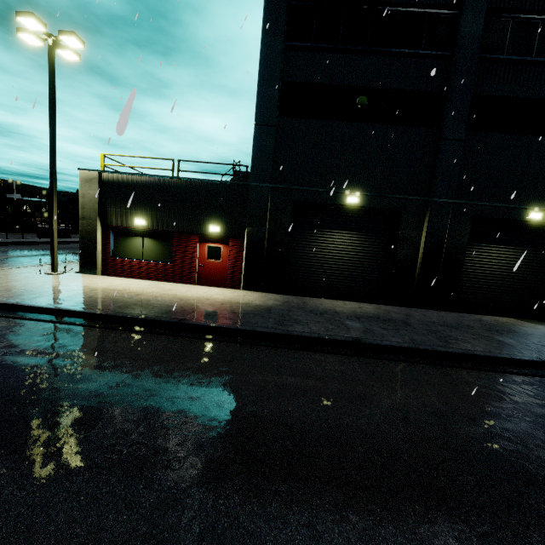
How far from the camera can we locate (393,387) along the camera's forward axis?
18.9 feet

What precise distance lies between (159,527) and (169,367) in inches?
129

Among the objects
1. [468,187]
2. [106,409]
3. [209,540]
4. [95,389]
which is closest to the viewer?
[209,540]

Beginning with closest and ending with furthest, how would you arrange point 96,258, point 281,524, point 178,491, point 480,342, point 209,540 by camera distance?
point 209,540
point 281,524
point 178,491
point 480,342
point 96,258

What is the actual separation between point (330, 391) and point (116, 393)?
3.92 m

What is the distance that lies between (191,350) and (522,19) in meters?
17.9

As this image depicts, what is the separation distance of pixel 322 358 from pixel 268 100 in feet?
35.8

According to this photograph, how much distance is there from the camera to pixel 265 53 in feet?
38.0

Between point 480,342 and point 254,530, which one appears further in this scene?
point 480,342

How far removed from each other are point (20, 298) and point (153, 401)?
7259 mm

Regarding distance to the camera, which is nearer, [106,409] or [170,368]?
[106,409]

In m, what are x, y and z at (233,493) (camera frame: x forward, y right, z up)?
(3.09, -0.44, -2.51)

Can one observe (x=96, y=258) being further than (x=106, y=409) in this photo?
Yes

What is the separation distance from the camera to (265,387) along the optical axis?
5301 mm

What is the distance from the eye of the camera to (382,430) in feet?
14.4

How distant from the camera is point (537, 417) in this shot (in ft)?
16.9

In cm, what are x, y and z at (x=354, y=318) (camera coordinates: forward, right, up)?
(991, 299, -166)

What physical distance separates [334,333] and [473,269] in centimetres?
912

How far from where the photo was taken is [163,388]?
496 cm

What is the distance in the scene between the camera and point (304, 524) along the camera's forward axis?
2824mm

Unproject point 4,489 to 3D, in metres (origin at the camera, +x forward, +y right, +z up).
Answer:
(2.90, -2.85, -2.31)

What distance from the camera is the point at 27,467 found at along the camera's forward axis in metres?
3.18

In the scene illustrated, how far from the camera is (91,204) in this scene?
12.8 metres
